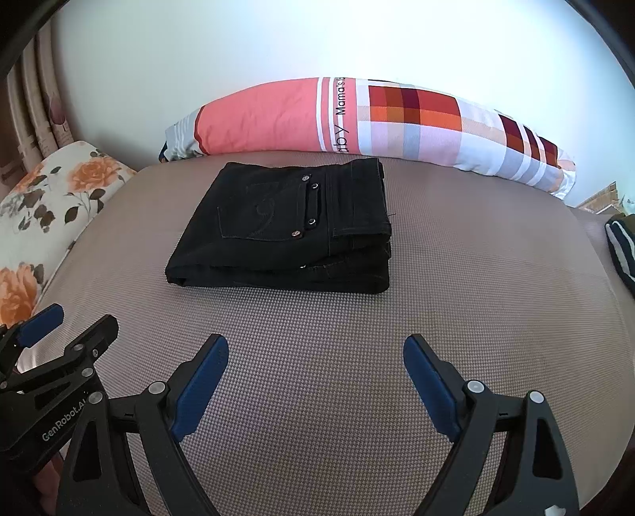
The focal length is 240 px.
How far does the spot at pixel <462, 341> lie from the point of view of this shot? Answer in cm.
20 cm
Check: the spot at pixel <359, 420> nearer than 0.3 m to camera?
Yes
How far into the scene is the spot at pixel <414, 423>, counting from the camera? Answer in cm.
16 cm
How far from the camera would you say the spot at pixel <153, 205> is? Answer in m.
0.39 m
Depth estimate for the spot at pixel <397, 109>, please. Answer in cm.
34 cm
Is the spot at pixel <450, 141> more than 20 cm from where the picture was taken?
Yes
